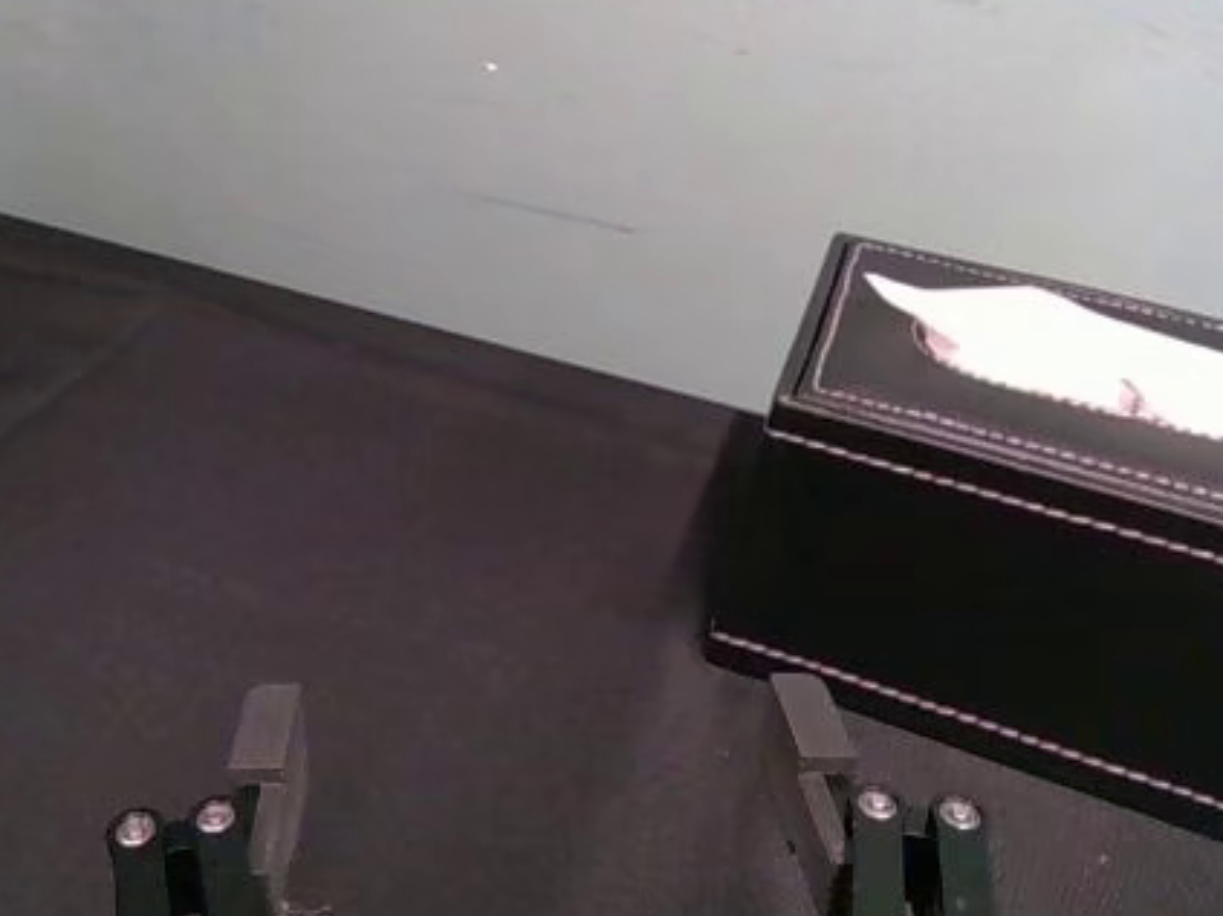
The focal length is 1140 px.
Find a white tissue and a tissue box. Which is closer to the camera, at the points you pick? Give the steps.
White tissue: pixel (1013, 333), depth ~ 32.8 cm
Tissue box: pixel (1117, 605), depth ~ 28.4 cm
Depths: 28.4 < 32.8
Closer: tissue box
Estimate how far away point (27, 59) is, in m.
0.869
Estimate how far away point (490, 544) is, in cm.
38.5
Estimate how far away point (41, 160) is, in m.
0.909
